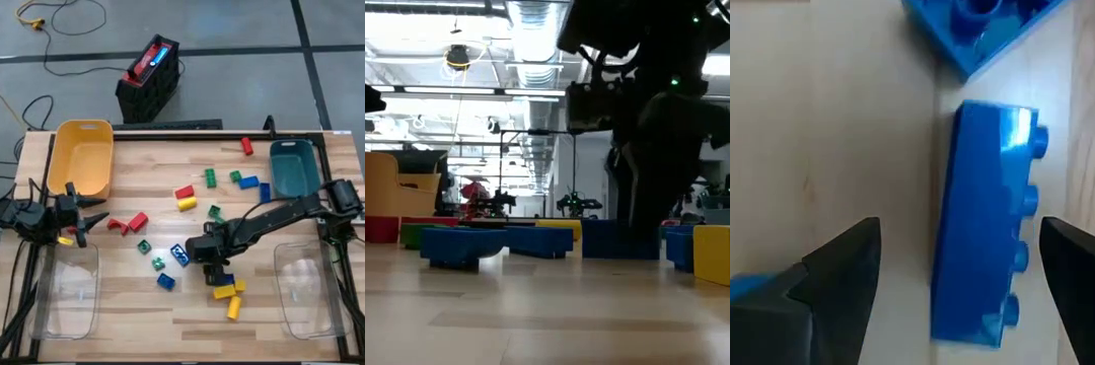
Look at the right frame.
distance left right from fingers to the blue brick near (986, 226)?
0.2 inches to the right
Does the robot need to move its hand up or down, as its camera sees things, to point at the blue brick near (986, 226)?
up
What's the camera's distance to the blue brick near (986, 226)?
3.6 inches
